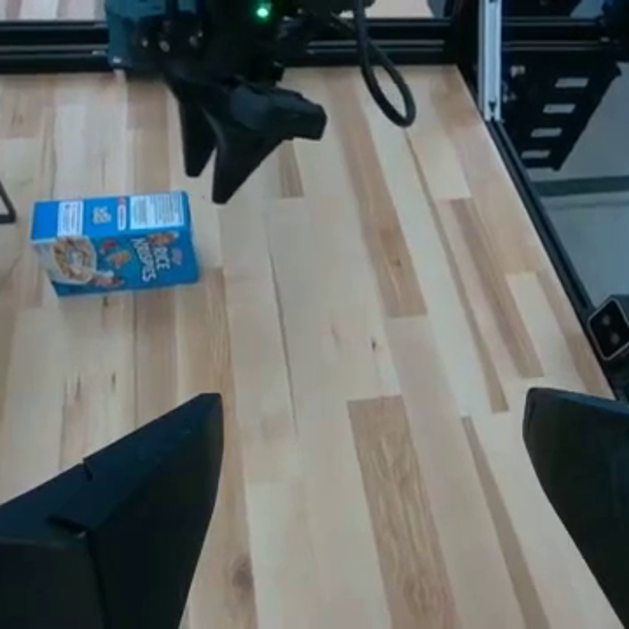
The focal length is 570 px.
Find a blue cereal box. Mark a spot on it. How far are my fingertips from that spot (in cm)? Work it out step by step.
Where the fingertips would meet: at (374, 418), depth ≈ 11.0 cm
Blue cereal box: at (112, 241), depth ≈ 44.6 cm
Ahead = object depth - fingertip depth = 44.6 - 11.0 = 33.6 cm
Right of the fingertips ≈ -17.6 cm
Down from the fingertips ≈ -8.1 cm
Total distance = √(ahead² + right² + down²) = √(33.6² + (-17.6)² + (-8.1)²) = 38.8 cm
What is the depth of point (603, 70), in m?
0.79
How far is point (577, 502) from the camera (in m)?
0.09
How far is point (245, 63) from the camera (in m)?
0.38
